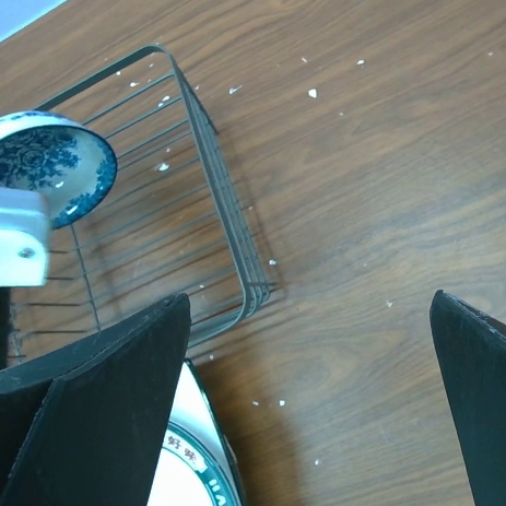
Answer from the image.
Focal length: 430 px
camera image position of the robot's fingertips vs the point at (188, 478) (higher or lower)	Higher
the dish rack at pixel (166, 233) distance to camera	46.9 centimeters
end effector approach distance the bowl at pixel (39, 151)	20.4 centimeters
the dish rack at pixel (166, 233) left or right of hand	Left
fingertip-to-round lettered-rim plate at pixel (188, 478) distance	29.4 centimeters
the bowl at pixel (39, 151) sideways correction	22.3 centimeters to the left
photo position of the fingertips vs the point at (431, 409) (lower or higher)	Higher
